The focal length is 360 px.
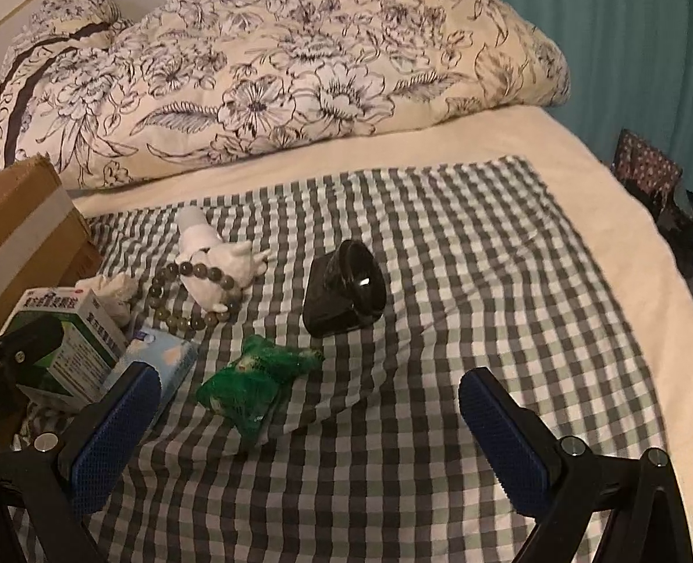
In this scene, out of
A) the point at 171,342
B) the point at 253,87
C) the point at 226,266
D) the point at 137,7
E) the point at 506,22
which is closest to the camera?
the point at 171,342

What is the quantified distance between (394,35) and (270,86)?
0.199 metres

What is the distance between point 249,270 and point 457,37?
0.468 metres

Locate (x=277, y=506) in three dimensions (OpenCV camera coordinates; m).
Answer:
(-0.037, 0.132, 0.177)

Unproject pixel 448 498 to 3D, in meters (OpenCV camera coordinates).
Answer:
(0.061, 0.124, 0.174)

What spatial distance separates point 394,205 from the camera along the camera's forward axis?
0.338 metres

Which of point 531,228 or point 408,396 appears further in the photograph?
point 531,228

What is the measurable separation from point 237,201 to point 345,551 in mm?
370

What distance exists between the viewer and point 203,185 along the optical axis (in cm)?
44.4

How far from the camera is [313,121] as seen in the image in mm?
440

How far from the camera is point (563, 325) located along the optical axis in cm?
23.1

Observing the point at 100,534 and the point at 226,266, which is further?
the point at 226,266

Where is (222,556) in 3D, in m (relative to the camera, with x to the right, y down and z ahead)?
(-0.067, 0.163, 0.156)

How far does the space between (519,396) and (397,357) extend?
88 mm

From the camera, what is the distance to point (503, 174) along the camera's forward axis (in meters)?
0.352

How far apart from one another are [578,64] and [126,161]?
148.1 cm

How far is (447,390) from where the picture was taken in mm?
220

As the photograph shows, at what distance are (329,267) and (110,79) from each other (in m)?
0.483

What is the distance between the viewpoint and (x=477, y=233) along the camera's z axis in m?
0.302

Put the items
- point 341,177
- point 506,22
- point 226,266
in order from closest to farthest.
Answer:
point 226,266 < point 341,177 < point 506,22

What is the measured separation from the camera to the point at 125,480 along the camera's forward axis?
0.614 ft

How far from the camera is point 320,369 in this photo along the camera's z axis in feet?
0.810

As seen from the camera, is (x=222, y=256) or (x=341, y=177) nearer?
(x=222, y=256)
